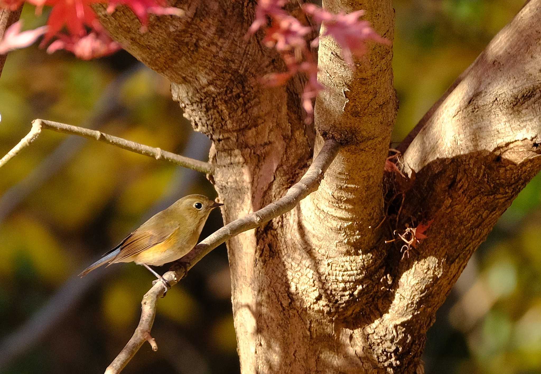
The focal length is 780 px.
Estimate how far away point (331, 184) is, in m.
0.659
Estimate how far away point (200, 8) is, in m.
0.653
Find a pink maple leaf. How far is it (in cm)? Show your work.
Position in the image: (345, 30)
Endpoints: (304, 5), (388, 42)
Size in the image = √((388 - 304)² + (42 - 5)²) = 92 px
Actual size ≈ 6.0 cm
Depth = focal length × actual size / size in the image = 780 × 6.0 / 92 = 50.9 cm
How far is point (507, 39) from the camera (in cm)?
66.3
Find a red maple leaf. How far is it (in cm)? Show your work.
Position in the image: (85, 45)
Endpoints: (50, 45), (120, 46)
Size in the image = √((120 - 50)² + (46 - 45)²) = 70 px
Actual size ≈ 5.6 cm
Depth = focal length × actual size / size in the image = 780 × 5.6 / 70 = 62.4 cm
